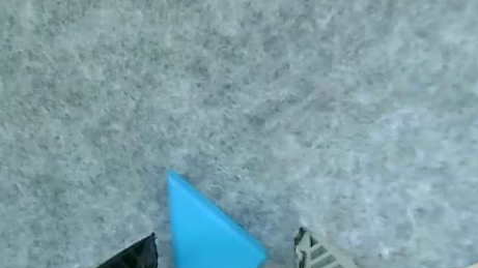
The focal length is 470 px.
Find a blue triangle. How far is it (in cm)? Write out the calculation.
Position in the image: (200, 256)
Endpoints: (174, 255), (262, 248)
Apparent span = √((262 − 174)² + (255 − 248)²) = 88 px
Actual span ≈ 2.4 cm
Distance = focal length × actual span ÷ apparent span = 470 × 2.4 ÷ 88 = 12.8 cm
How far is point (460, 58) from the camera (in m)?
0.116
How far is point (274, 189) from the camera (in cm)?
12.7
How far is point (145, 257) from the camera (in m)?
0.119
